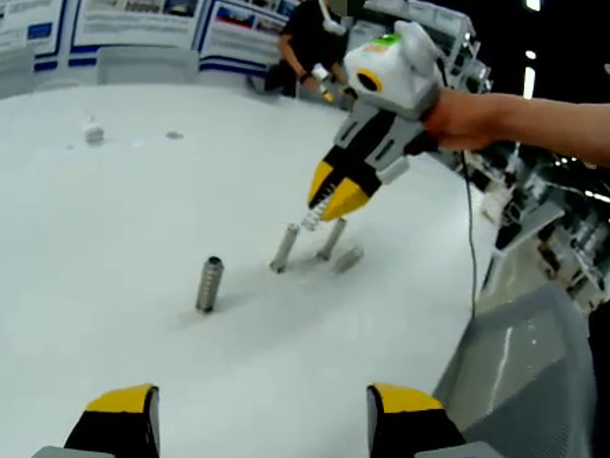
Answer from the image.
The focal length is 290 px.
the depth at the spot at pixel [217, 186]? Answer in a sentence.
Seen from the camera, the spot at pixel [217, 186] lies at a depth of 41.5 cm.
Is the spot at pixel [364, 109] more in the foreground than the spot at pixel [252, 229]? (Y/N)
Y
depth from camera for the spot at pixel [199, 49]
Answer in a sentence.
The distance from the camera to the spot at pixel [199, 49] is 190.6 cm.
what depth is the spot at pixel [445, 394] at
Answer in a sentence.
Along the camera's viewing axis, the spot at pixel [445, 394] is 28.8 cm out.
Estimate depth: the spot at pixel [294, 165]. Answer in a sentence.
The camera sees the spot at pixel [294, 165] at a depth of 59.4 cm.
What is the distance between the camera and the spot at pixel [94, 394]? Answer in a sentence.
Relative to the camera, the spot at pixel [94, 394] sits at a depth of 13.4 cm.
